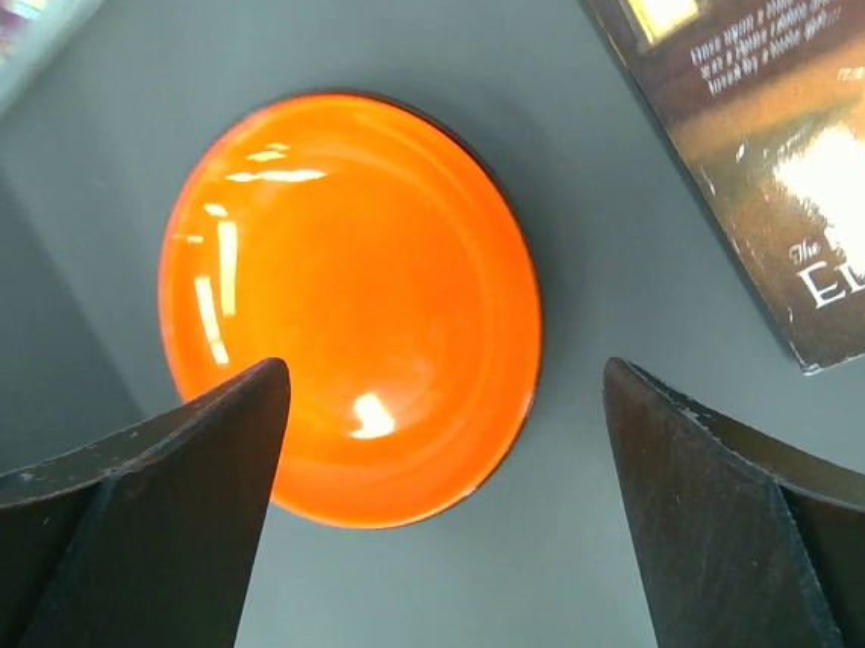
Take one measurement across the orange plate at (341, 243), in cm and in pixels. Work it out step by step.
Physical size ≈ 15.0 cm
Opposite edges: (215, 145), (492, 468)
Size in the image = √((492 − 215)² + (468 − 145)²) = 426 px
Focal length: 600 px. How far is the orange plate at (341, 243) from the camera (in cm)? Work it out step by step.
Depth = focal length × physical size / size in the image = 600 × 15.0 / 426 = 21.1 cm
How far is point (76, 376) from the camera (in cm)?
29.2
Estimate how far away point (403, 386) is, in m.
0.21
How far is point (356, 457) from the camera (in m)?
0.22
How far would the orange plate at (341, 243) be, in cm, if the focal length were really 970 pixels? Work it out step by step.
Depth = focal length × physical size / size in the image = 970 × 15.0 / 426 = 34.2 cm
